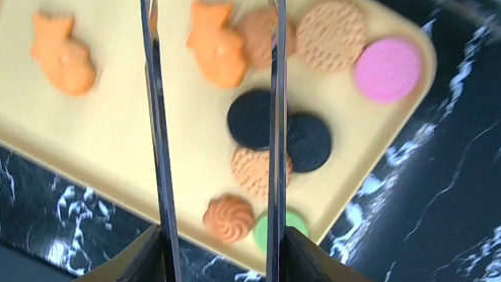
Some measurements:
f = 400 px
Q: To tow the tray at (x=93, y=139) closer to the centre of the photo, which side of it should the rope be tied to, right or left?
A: right
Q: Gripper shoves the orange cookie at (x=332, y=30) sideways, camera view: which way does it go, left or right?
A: right
